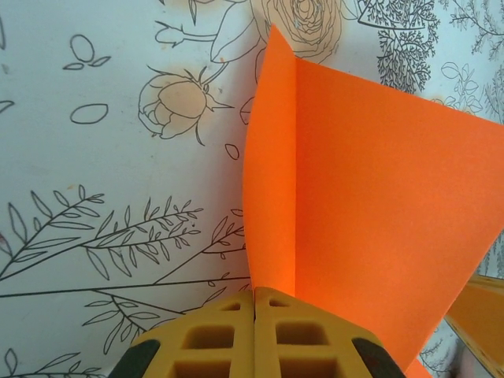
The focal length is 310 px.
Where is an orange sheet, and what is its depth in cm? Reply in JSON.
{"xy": [373, 183], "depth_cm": 10.0}
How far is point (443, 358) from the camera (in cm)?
23.3
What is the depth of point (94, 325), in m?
0.080
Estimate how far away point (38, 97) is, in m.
0.065
